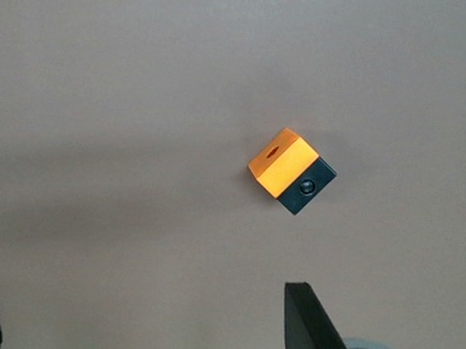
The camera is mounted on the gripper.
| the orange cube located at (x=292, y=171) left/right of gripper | Right. |
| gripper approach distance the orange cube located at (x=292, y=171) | 39.3 cm. |
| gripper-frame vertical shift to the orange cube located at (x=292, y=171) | Down 5.3 cm. |
